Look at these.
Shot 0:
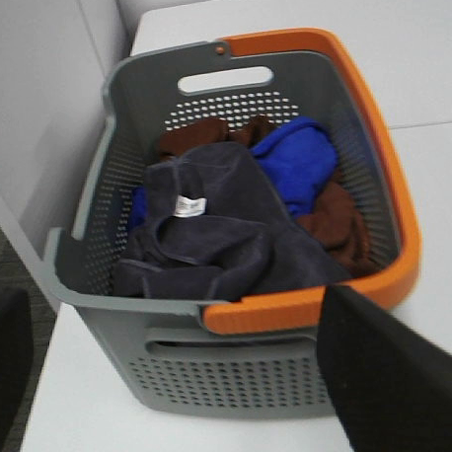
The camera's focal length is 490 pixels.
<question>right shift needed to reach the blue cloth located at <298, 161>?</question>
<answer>yep</answer>
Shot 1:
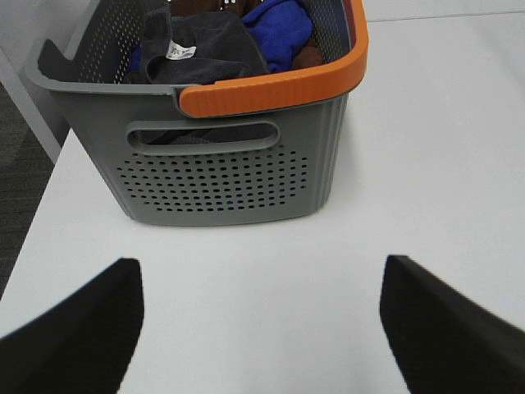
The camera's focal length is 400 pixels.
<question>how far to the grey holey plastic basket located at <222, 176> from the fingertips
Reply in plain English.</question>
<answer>The grey holey plastic basket located at <222, 176> is 0.245 meters away.</answer>
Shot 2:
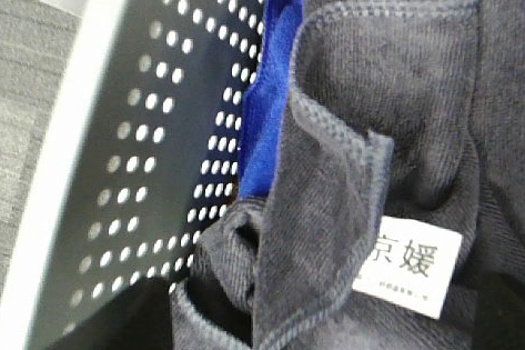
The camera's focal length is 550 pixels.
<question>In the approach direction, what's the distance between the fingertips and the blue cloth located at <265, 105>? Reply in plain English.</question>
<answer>0.117 meters or so.</answer>
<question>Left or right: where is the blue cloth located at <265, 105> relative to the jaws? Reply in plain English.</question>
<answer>Hmm, left.</answer>
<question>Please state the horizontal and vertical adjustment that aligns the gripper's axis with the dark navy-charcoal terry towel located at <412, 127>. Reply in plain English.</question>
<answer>It needs 0.031 meters to the right and 0.021 meters up.</answer>
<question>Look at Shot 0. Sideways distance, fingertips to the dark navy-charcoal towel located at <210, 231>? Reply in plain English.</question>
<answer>0.038 meters to the right, approximately.</answer>
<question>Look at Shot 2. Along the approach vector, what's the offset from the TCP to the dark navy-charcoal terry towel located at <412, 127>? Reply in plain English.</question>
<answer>0.072 meters more.</answer>
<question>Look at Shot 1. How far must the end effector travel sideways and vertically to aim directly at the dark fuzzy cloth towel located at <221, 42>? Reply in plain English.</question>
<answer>0.044 meters to the left and 0.052 meters up, roughly.</answer>
